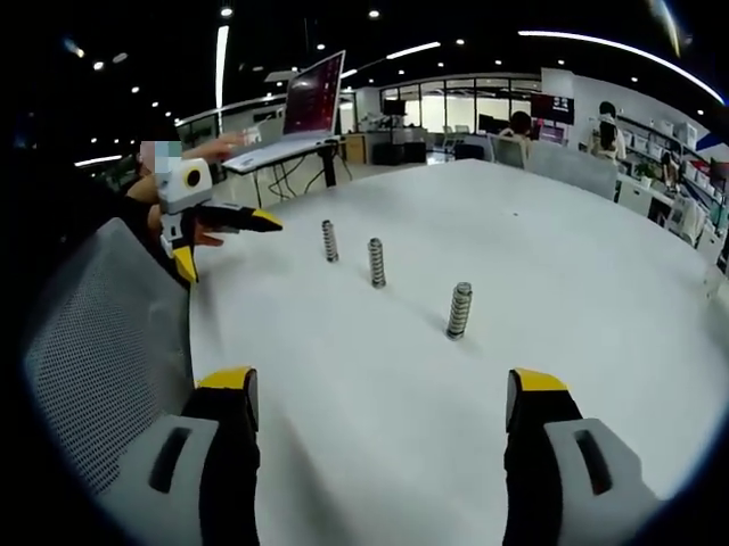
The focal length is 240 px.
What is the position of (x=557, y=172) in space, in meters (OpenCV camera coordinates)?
(0.829, -0.433, 0.795)

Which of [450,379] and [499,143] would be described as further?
[499,143]

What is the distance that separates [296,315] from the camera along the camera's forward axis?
249 millimetres

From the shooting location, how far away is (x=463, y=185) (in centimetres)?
63.3

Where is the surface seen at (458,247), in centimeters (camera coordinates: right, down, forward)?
(12.4, -3.0, 34.1)

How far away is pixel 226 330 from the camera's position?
231 mm

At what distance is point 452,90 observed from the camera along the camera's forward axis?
442.0 cm

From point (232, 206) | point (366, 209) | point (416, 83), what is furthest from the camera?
point (416, 83)

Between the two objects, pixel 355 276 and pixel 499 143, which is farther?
pixel 499 143

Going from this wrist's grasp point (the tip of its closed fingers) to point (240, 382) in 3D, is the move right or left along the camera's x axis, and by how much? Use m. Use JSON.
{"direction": "left", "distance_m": 0.053}

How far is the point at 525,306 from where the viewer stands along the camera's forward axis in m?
0.23

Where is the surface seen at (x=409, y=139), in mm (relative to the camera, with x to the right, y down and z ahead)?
(812, -2976, 4986)

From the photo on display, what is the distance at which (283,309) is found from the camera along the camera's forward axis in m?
0.26

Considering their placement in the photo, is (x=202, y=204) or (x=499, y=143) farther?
(x=499, y=143)

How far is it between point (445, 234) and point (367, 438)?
321 millimetres

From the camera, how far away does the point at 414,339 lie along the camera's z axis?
0.691 feet

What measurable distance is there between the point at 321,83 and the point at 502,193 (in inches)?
22.89

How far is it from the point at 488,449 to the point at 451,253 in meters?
0.26

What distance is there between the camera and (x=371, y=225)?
428 millimetres

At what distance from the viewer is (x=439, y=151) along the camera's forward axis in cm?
525.5

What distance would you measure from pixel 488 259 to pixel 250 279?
1.104 feet

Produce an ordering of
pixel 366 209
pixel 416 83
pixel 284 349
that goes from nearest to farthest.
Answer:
1. pixel 284 349
2. pixel 366 209
3. pixel 416 83

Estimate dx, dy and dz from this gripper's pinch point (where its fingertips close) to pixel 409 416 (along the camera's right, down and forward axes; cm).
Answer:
(2.1, 4.6, 2.3)

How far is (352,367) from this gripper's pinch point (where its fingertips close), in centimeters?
7.1

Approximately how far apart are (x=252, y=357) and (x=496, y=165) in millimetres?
1176

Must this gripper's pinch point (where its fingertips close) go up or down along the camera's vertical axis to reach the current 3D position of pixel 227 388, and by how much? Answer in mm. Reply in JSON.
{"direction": "up", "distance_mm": 19}

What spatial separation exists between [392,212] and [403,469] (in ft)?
1.44
